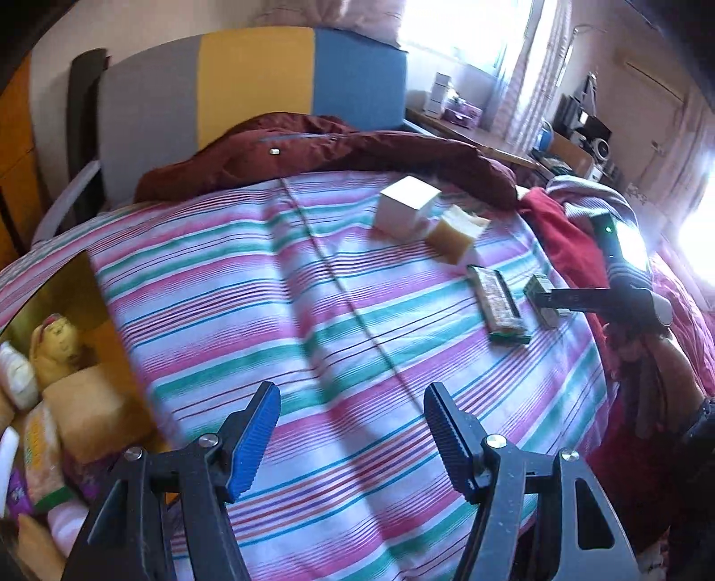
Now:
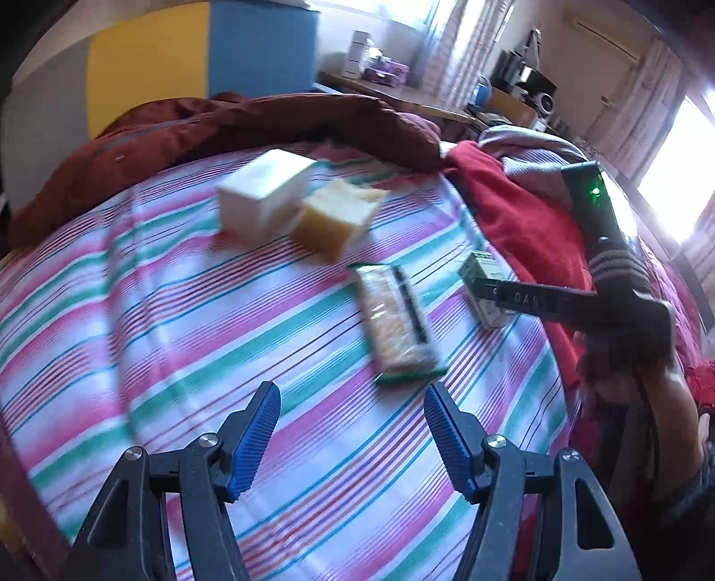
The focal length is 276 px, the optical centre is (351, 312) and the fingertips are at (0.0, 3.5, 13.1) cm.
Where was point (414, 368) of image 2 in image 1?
[513, 331]
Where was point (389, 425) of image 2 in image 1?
[498, 365]
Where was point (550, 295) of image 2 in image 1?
[588, 296]
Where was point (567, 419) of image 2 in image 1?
[607, 396]
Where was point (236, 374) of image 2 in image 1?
[403, 317]
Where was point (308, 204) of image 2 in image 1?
[441, 220]
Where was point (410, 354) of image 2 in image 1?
[511, 321]
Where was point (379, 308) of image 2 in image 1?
[490, 293]
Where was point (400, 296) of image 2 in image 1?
[501, 288]
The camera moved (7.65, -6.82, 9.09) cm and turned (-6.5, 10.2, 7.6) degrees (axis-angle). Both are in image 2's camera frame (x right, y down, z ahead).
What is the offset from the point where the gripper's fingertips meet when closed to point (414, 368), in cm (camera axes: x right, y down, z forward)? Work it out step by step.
In image 1: (513, 331)
Lens distortion: large, but it has little effect on this depth
With the camera's turn undone = (513, 331) rotated by (6.5, -10.2, -7.6) degrees = (452, 283)
Parallax in y = 283 - 368 = -85 px
Pixels from centre = 283 - 312 = -29 px
Depth = (focal length · move down - pixels from centre · move ahead) / parallax = (276 · (-6.82) - (-29) · 9.09) / (-85) = (-1882.32 - (-263.61)) / (-85) = -1618.71 / (-85) = 19.0 cm
Right of the camera ≈ 4.5 cm
Down from the camera ≈ 4.0 cm
Offset = (right, down, depth) - fingertips = (4.5, 4.0, 19.0) - (0.0, 3.5, 13.1) = (4.5, 0.5, 5.9) cm
Would closing now pinch that exact spot? no
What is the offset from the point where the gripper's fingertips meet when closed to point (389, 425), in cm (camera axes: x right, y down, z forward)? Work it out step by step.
In image 1: (498, 365)
Lens distortion: large, but it has little effect on this depth
With the camera's turn undone = (498, 365) rotated by (6.5, -10.2, -7.6) degrees = (442, 315)
Parallax in y = 315 - 425 = -110 px
Pixels from centre = 315 - 312 = 3 px
Depth = (focal length · move down - pixels from centre · move ahead) / parallax = (276 · (-6.82) - 3 · 9.09) / (-110) = (-1882.32 - 27.27) / (-110) = -1909.59 / (-110) = 17.4 cm
Right of the camera ≈ 2.6 cm
Down from the camera ≈ 7.6 cm
Offset = (right, down, depth) - fingertips = (2.6, 7.6, 17.4) - (0.0, 3.5, 13.1) = (2.6, 4.1, 4.3) cm
Would closing now pinch that exact spot? no
